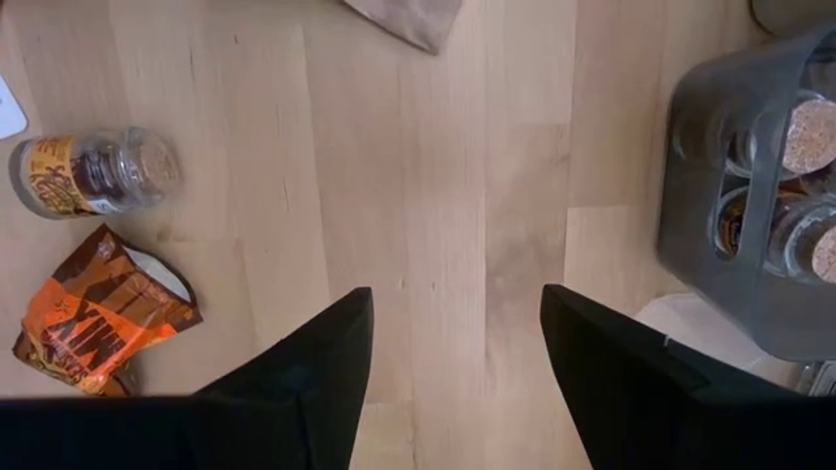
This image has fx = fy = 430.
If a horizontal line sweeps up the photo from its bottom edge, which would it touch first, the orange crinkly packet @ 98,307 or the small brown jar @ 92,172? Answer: the orange crinkly packet
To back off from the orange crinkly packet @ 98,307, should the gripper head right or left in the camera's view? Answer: right
